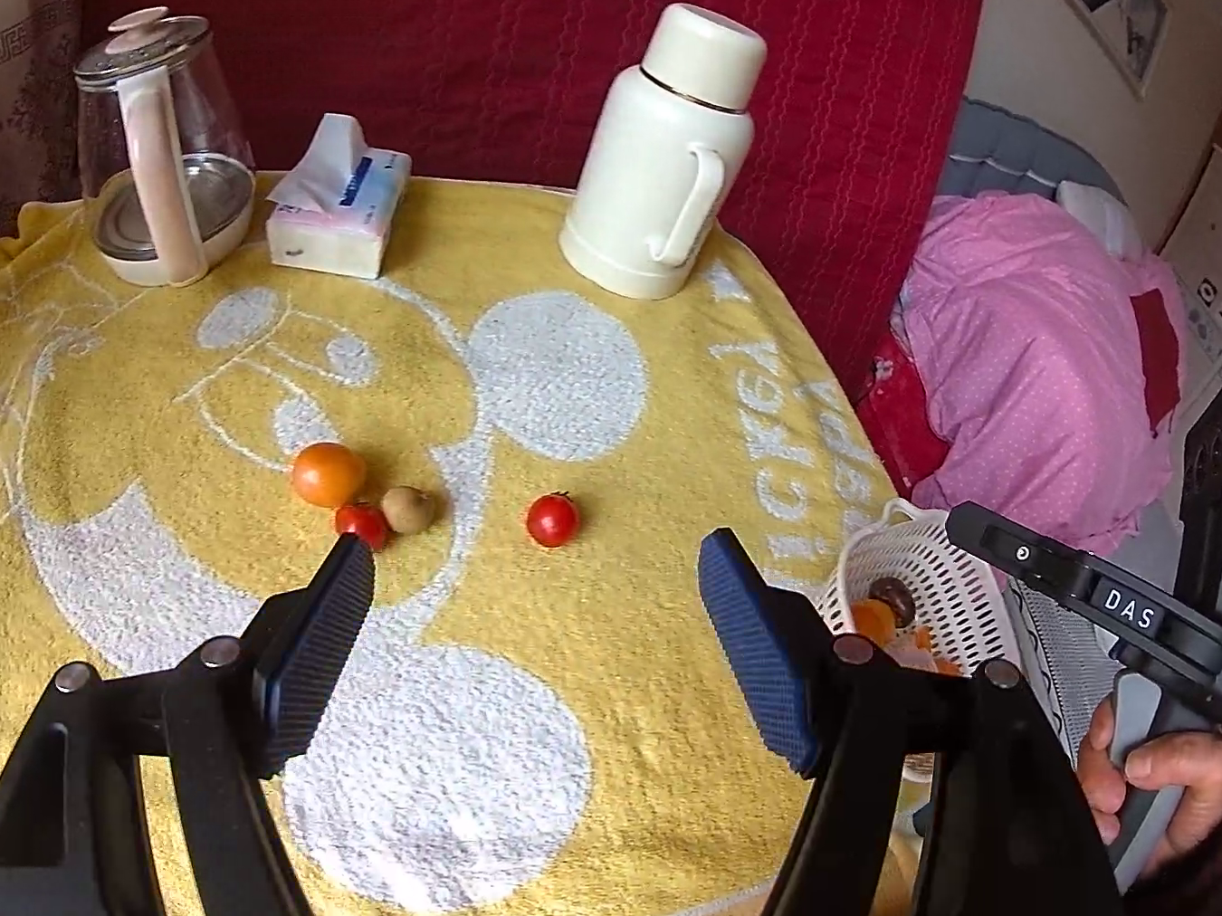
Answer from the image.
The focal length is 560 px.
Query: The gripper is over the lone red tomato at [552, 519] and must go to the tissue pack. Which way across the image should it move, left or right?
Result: left
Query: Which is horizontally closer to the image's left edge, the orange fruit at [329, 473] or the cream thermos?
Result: the orange fruit
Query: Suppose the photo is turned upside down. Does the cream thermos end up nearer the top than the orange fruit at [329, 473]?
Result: no
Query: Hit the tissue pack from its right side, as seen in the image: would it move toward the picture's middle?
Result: no
